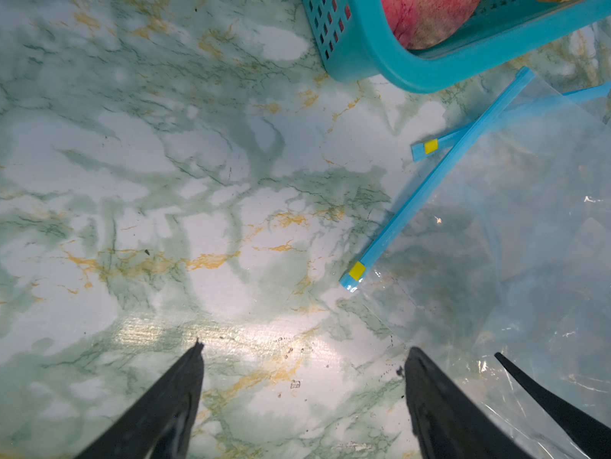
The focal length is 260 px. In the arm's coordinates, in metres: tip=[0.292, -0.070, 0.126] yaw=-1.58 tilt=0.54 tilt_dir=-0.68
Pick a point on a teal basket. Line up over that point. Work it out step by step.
Teal basket: at (472, 48)
Where the gripper would land: (249, 276)
Error right in the image ≈ 0.096 m
Error up in the image ≈ 0.126 m
Image right, in the arm's axes = (cos(yaw), sin(yaw)) = (cos(-1.58), sin(-1.58)) = (-0.009, -1.000)
Image up, in the arm's axes = (-sin(yaw), cos(yaw)) = (1.000, -0.009)
Move = error right × image right + error up × image up = 0.096 × (-0.009, -1.000) + 0.126 × (1.000, -0.009) = (0.125, -0.097) m
Goal = tip + move = (0.292, -0.070) + (0.125, -0.097) = (0.417, -0.167) m
Length of the move = √(0.125² + (-0.097)²) = 0.158 m
Already lined up (within 0.02 m)? 0.158 ≥ 0.02, so no
